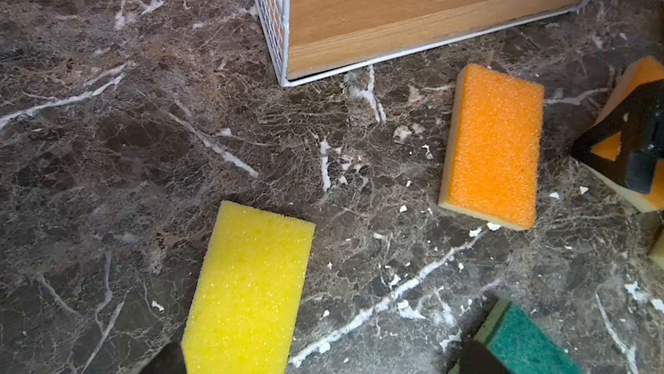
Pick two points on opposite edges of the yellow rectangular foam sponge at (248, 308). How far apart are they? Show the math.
Actual size: about 6.7 cm
Endpoints: (194, 297), (295, 319)
Size in pixels = sqrt((295 - 194)^2 + (319 - 297)^2) = 103 px
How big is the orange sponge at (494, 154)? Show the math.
Actual size: about 11.8 cm
Endpoints: (485, 219), (507, 75)
Size in pixels = sqrt((507 - 485)^2 + (219 - 75)^2) = 146 px
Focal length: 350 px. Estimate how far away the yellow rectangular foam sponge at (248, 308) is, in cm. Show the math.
Distance from the camera = focal length * actual size / size in pixels = 350 * 6.7 / 103 = 22.8 cm
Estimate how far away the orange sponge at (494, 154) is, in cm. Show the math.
Distance from the camera = focal length * actual size / size in pixels = 350 * 11.8 / 146 = 28.3 cm
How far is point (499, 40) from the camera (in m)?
0.327
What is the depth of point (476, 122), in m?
0.280
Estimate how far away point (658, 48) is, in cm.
34.4
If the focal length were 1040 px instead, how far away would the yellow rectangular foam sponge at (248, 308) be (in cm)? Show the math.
Distance from the camera = focal length * actual size / size in pixels = 1040 * 6.7 / 103 = 67.7 cm
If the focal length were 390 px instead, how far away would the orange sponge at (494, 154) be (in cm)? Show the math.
Distance from the camera = focal length * actual size / size in pixels = 390 * 11.8 / 146 = 31.5 cm
